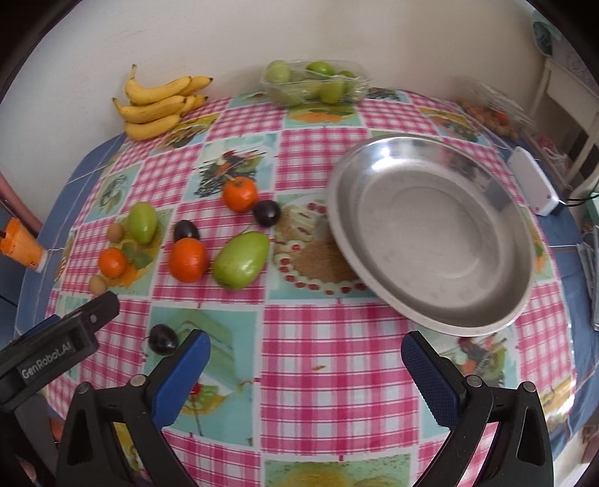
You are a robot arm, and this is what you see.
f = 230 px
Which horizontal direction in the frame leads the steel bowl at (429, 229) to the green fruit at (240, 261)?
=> Left.
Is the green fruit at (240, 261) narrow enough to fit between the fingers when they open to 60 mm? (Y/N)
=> Y.
